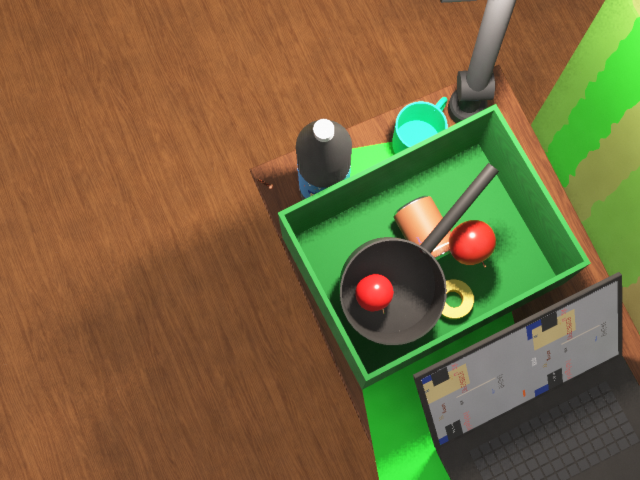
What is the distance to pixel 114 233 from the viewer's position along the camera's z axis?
2410mm

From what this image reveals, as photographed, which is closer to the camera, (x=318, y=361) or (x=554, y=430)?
(x=554, y=430)

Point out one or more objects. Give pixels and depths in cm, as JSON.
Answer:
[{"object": "pot", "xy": [405, 277], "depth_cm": 160.5}, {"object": "bottle", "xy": [322, 156], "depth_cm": 144.5}]

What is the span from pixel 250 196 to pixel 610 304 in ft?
3.75

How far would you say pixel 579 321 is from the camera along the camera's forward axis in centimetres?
150.3

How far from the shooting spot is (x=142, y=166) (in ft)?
8.04

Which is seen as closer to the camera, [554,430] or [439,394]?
[439,394]

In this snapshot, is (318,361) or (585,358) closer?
(585,358)

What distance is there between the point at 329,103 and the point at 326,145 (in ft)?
3.54

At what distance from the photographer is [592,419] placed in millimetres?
1599

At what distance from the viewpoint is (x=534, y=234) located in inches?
65.71

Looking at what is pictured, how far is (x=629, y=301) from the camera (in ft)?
7.19

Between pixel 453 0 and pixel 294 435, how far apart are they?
1.19 meters

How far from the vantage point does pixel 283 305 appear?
2.37 metres

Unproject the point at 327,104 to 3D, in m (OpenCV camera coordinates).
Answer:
(0.020, -0.353, 2.487)

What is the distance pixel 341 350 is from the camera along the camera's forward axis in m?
1.64

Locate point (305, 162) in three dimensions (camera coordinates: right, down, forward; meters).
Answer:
(-0.022, -0.119, 1.469)

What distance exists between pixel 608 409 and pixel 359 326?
1.456 feet
